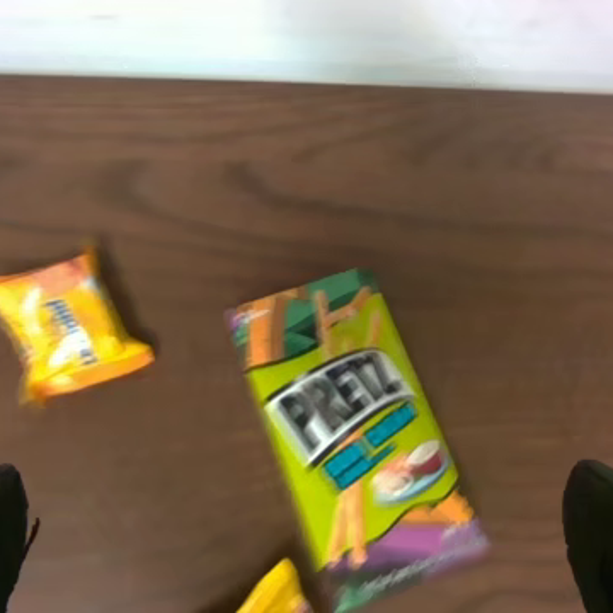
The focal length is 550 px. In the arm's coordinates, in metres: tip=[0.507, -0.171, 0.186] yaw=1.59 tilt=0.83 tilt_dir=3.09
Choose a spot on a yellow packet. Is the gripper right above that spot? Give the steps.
Yellow packet: at (50, 305)
Spot straight below the gripper: (256, 526)
Gap right in the image ≈ -0.105 m
Gap up in the image ≈ 0.100 m
Image right, in the arm's axes = (cos(yaw), sin(yaw)) = (cos(1.59), sin(1.59)) = (-0.019, 1.000)
Image up, in the arm's axes = (-sin(yaw), cos(yaw)) = (-1.000, -0.019)
Move = gap right × image right + gap up × image up = -0.105 × (-0.019, 1.000) + 0.100 × (-1.000, -0.019) = (-0.098, -0.107) m
New position = tip + move = (0.507, -0.171) + (-0.098, -0.107) = (0.409, -0.278) m
Distance to move = √((-0.098)² + (-0.107)²) = 0.145 m
Lined up (within 0.02 m)? 0.145 ≥ 0.02, so no
